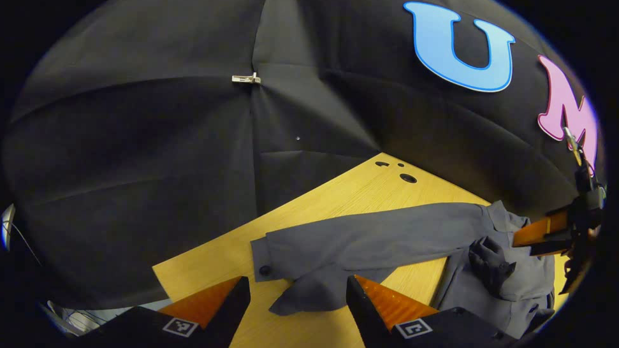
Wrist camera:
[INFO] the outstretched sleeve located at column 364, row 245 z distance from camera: 284 mm.
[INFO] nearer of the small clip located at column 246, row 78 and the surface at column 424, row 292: The surface at column 424, row 292.
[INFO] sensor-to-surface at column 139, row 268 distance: 462 mm.
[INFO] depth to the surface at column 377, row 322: 75 mm.
